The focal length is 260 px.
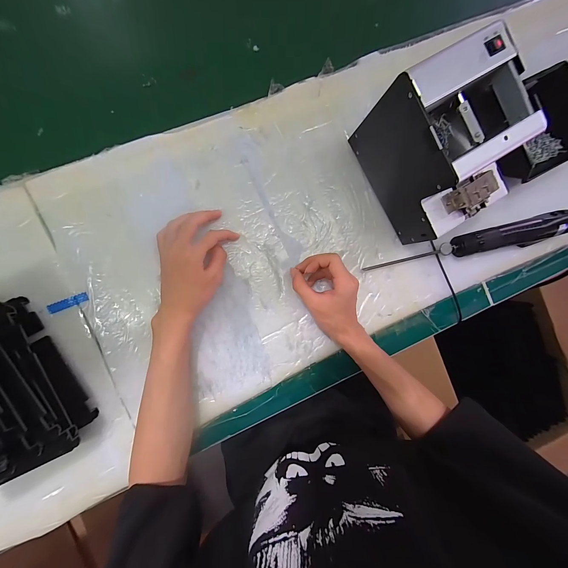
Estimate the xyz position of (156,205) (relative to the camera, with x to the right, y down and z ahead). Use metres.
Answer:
(-0.176, -0.108, 0.361)

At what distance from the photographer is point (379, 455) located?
30.6 centimetres

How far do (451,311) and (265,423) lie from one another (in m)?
0.35

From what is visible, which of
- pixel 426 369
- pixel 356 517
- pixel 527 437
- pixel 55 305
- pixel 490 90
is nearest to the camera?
pixel 356 517

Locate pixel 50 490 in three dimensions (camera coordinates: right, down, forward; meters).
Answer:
(-0.303, 0.267, 0.338)

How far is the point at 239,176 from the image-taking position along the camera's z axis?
1.238 ft

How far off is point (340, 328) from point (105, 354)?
31.6 centimetres

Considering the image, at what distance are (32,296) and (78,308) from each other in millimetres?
57

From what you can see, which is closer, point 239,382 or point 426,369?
point 239,382

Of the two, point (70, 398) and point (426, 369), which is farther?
point (426, 369)

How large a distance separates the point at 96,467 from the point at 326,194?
0.49 metres

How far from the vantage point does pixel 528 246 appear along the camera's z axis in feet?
1.39

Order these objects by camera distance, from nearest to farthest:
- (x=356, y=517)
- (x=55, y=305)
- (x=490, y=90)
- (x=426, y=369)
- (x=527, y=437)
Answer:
(x=356, y=517) < (x=490, y=90) < (x=55, y=305) < (x=426, y=369) < (x=527, y=437)

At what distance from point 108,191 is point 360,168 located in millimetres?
359

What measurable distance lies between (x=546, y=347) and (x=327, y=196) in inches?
38.56

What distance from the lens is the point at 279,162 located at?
0.38 meters

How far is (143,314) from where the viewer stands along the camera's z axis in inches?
14.13

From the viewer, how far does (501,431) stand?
287mm

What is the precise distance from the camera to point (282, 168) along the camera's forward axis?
1.252 feet

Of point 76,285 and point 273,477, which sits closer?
point 273,477

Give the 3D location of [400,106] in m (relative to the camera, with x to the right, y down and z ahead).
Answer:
(0.123, -0.188, 0.277)

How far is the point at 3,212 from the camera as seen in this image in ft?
1.10

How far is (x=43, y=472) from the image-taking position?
0.33 metres
